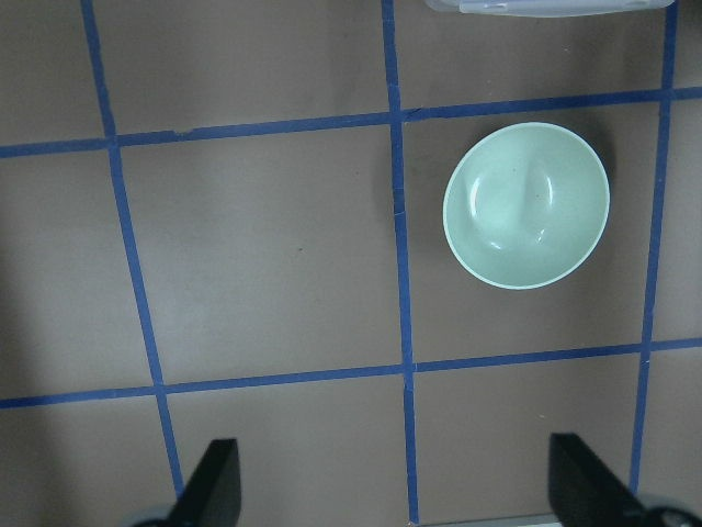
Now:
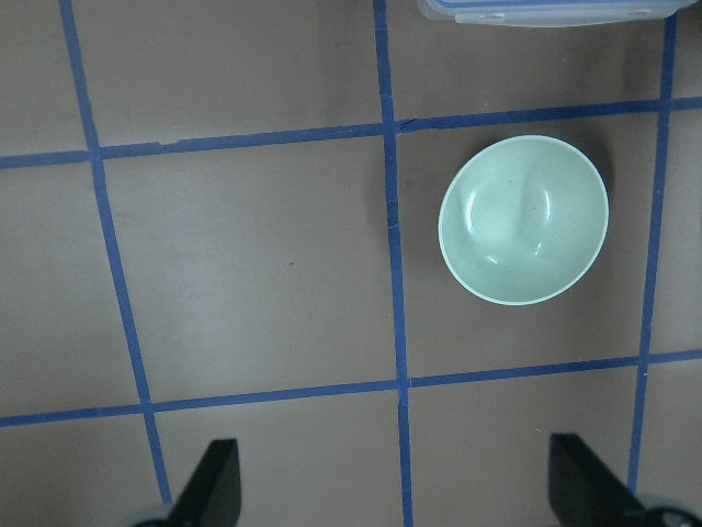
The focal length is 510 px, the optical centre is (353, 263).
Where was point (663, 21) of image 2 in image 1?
[663, 11]
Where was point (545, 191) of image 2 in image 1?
[548, 179]
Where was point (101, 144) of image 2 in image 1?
[118, 132]
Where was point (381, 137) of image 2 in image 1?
[388, 126]
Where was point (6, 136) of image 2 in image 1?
[27, 124]
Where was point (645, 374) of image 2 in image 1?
[647, 362]
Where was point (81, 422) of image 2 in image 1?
[96, 403]
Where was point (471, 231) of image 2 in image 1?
[475, 217]
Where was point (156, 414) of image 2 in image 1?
[168, 396]
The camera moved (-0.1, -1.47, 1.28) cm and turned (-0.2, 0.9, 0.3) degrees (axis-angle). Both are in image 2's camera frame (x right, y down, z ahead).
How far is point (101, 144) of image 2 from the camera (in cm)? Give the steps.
Same point in image 1: (118, 132)
Lens distortion: small
With the camera's turn undone = (118, 132) rotated by (0.2, -0.9, -0.3) degrees = (107, 130)
Shift in y = 130 - 144 = -14 px
Pixels from centre = 130 - 263 = -133 px
Depth = (focal length × move down - pixels from centre × move ahead) / shift = (510 × (-1.47) - (-133) × 1.28) / (-14) = (-749.7 - (-170.24)) / (-14) = -579.46 / (-14) = 41.4 cm
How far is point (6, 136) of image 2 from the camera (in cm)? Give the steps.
Same point in image 1: (27, 124)
Lens distortion: small
With the camera's turn undone = (27, 124) rotated by (0.2, -0.9, -0.3) degrees = (15, 122)
Shift in y = 122 - 136 = -14 px
Pixels from centre = 122 - 263 = -141 px
Depth = (focal length × move down - pixels from centre × move ahead) / shift = (510 × (-1.47) - (-141) × 1.28) / (-14) = (-749.7 - (-180.48)) / (-14) = -569.22 / (-14) = 40.7 cm
